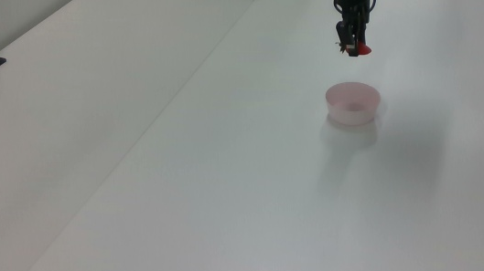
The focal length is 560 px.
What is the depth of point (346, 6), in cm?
115.0
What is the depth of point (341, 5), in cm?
115.5
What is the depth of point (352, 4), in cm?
114.3
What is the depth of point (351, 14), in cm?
115.7
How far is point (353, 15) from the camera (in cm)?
116.7
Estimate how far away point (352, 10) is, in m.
1.16
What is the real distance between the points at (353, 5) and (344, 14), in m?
0.03
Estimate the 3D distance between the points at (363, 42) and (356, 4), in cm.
13.3
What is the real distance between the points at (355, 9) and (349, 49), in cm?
9.1
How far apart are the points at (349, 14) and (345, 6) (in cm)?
1.7
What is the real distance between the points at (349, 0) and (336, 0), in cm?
3.2
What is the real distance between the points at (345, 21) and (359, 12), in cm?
4.1
